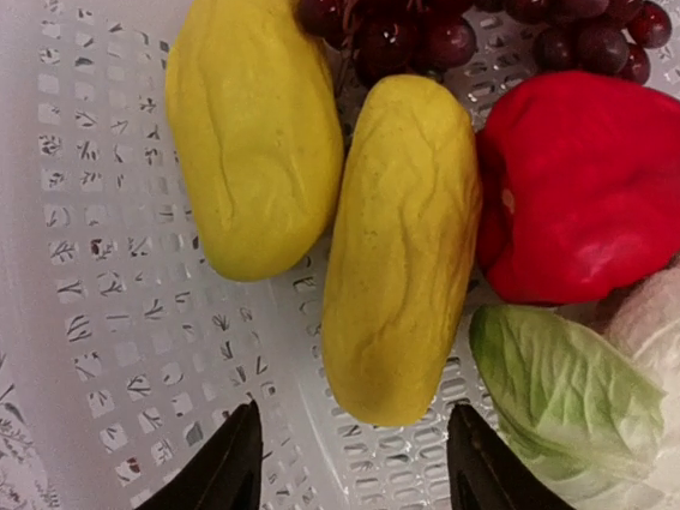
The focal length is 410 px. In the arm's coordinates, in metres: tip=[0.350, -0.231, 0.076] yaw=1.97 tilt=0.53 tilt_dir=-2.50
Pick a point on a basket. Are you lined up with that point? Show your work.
Basket: at (134, 348)
Where the gripper would land: (366, 391)
Error right in the image ≈ -0.065 m
Error up in the image ≈ 0.014 m
Image right, in the arm's axes = (cos(yaw), sin(yaw)) = (cos(1.97), sin(1.97)) = (-0.389, 0.921)
Image up, in the arm's axes = (-sin(yaw), cos(yaw)) = (-0.921, -0.389)
Move = error right × image right + error up × image up = -0.065 × (-0.389, 0.921) + 0.014 × (-0.921, -0.389) = (0.012, -0.065) m
New position = tip + move = (0.350, -0.231) + (0.012, -0.065) = (0.362, -0.296) m
Distance to move = √(0.012² + (-0.065)²) = 0.066 m
Lined up (within 0.02 m)? 0.066 ≥ 0.02, so no
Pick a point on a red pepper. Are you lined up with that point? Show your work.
Red pepper: at (601, 180)
Where the gripper would land: (366, 391)
Error right in the image ≈ 0.062 m
Error up in the image ≈ 0.060 m
Image right, in the arm's axes = (cos(yaw), sin(yaw)) = (cos(1.97), sin(1.97)) = (-0.389, 0.921)
Image up, in the arm's axes = (-sin(yaw), cos(yaw)) = (-0.921, -0.389)
Move = error right × image right + error up × image up = 0.062 × (-0.389, 0.921) + 0.060 × (-0.921, -0.389) = (-0.079, 0.034) m
New position = tip + move = (0.350, -0.231) + (-0.079, 0.034) = (0.271, -0.197) m
Distance to move = √((-0.079)² + 0.034²) = 0.086 m
Lined up (within 0.02 m)? 0.086 ≥ 0.02, so no
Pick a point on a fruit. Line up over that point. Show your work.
Fruit: at (259, 161)
Where the gripper would land: (366, 391)
Error right in the image ≈ -0.031 m
Error up in the image ≈ 0.071 m
Image right, in the arm's axes = (cos(yaw), sin(yaw)) = (cos(1.97), sin(1.97)) = (-0.389, 0.921)
Image up, in the arm's axes = (-sin(yaw), cos(yaw)) = (-0.921, -0.389)
Move = error right × image right + error up × image up = -0.031 × (-0.389, 0.921) + 0.071 × (-0.921, -0.389) = (-0.053, -0.056) m
New position = tip + move = (0.350, -0.231) + (-0.053, -0.056) = (0.297, -0.287) m
Distance to move = √((-0.053)² + (-0.056)²) = 0.077 m
Already lined up (within 0.02 m)? 0.077 ≥ 0.02, so no
